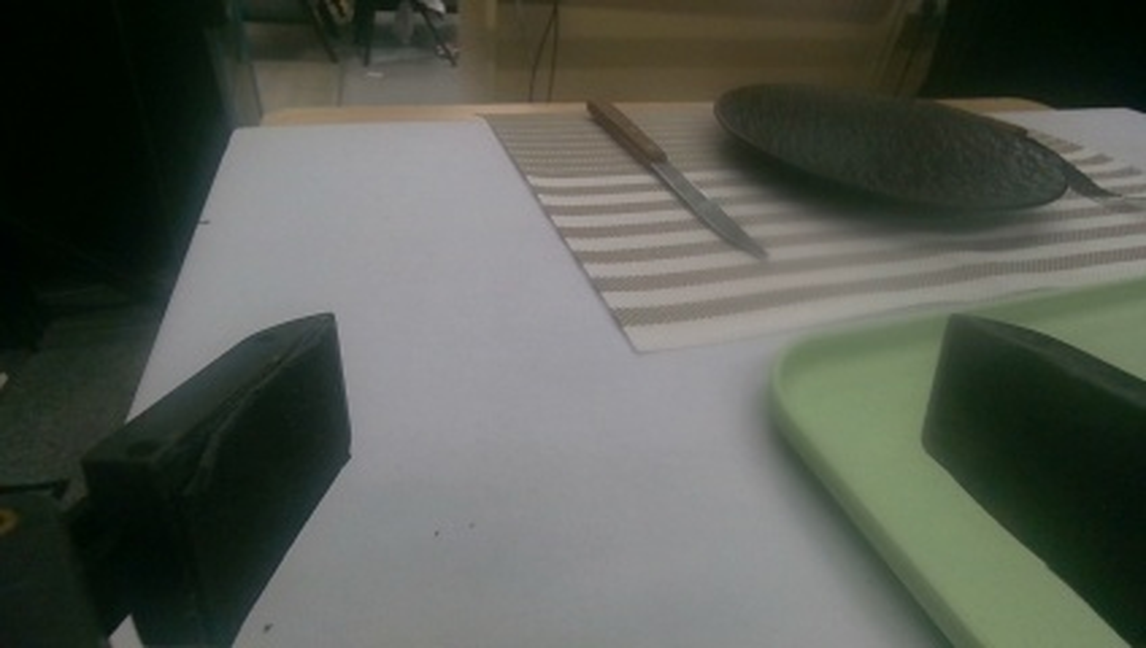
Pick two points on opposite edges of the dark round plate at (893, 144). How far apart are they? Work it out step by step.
Actual size ~ 20.4 cm
Edges: (717, 119), (1072, 178)
Size in the image = sqrt((1072 - 717)**2 + (178 - 119)**2) = 360 px
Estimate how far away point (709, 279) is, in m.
0.253
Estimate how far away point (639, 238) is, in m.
0.275
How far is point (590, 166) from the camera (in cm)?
34.0
